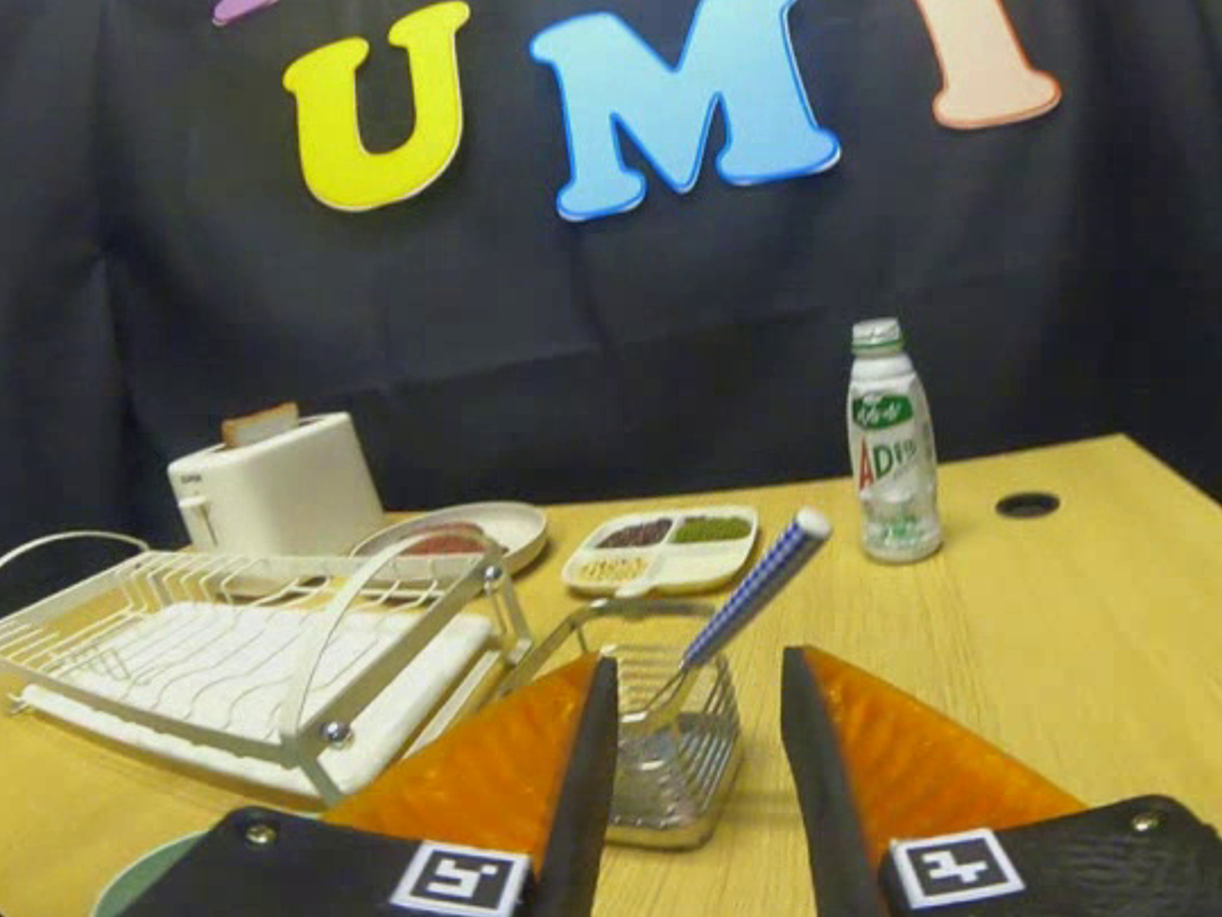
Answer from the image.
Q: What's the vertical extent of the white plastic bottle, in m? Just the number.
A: 0.170
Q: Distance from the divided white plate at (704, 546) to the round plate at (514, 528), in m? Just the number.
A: 0.234
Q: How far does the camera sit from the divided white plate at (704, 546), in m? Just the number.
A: 0.560
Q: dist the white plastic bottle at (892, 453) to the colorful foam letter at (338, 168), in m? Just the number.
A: 0.828
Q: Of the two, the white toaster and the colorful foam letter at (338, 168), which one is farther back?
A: colorful foam letter
